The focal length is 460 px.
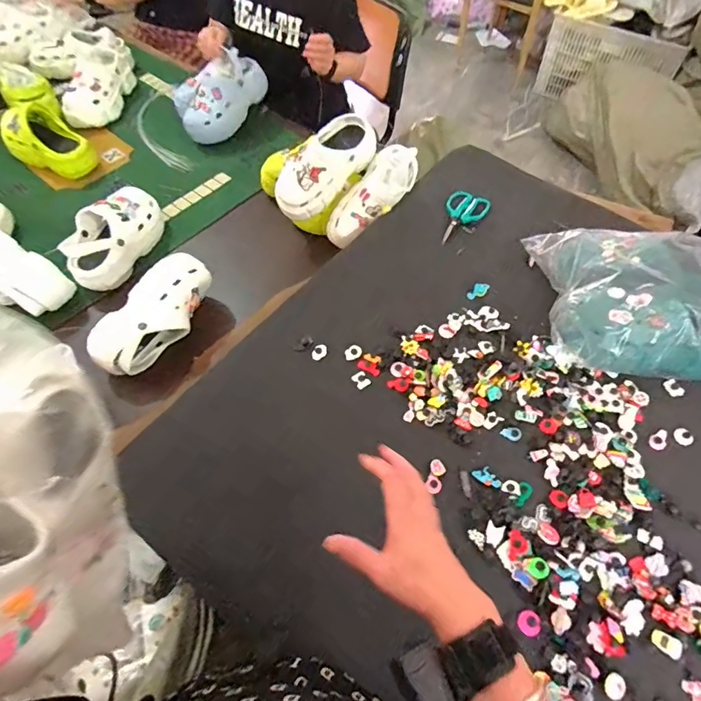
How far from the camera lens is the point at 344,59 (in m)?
1.23

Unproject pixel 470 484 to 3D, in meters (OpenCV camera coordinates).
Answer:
(0.170, 0.187, 0.641)

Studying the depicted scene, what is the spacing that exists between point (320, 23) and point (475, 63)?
153.3 cm

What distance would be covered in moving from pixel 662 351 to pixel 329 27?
45.90 inches

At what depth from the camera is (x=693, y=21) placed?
6.103 feet

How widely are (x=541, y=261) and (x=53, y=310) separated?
36.41 inches

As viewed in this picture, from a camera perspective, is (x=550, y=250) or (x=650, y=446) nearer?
(x=650, y=446)

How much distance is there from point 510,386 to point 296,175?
58.0 cm

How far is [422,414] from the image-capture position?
0.70 m

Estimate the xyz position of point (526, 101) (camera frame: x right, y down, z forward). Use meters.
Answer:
(0.925, -1.305, 2.293)

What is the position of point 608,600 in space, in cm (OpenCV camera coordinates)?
(31.9, 30.7, 55.9)

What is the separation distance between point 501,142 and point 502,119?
14.1cm

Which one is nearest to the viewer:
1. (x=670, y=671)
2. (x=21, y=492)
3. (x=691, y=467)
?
(x=21, y=492)

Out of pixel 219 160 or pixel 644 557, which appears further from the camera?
pixel 219 160

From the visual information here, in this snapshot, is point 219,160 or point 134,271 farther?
point 219,160

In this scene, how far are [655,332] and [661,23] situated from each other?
82.80 inches

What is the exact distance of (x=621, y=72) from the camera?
185.8cm

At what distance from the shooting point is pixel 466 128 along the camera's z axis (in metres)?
2.25

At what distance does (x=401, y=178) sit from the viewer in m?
0.95

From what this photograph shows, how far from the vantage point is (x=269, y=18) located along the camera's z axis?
3.977ft

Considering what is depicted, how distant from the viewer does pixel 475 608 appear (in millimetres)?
378

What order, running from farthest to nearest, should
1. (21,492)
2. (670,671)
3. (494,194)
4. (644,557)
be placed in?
(494,194), (644,557), (670,671), (21,492)

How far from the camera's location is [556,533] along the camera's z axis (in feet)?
1.98
